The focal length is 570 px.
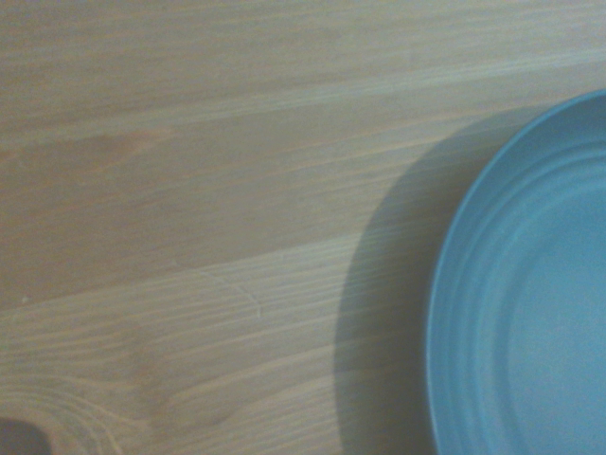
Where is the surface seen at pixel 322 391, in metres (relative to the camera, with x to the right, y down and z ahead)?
(0.007, 0.049, 0.178)

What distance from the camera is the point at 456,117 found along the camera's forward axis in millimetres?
207

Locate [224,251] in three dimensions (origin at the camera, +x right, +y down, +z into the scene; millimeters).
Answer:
(-24, 5, 178)

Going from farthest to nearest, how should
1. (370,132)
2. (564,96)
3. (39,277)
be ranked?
1. (564,96)
2. (370,132)
3. (39,277)

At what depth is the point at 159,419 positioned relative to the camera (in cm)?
16.5

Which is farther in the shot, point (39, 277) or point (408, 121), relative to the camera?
point (408, 121)

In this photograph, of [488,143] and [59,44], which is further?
[488,143]

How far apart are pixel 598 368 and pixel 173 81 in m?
0.172

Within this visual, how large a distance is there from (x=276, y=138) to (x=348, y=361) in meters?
0.076

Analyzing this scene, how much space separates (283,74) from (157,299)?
0.280 feet

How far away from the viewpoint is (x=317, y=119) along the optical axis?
194 mm

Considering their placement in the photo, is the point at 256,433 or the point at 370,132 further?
the point at 370,132

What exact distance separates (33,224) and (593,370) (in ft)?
0.612

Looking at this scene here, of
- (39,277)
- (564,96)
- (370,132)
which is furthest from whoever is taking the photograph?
(564,96)

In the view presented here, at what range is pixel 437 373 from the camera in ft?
0.570

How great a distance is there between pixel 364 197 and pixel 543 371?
0.083m

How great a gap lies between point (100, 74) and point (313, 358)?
0.111m

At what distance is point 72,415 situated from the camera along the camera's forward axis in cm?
16.0

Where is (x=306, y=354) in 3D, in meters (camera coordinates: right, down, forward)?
(0.002, 0.037, 0.179)

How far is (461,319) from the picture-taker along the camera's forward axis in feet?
0.606

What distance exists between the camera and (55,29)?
0.586 ft

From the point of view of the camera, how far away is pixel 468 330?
0.185m

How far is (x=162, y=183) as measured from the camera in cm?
17.8
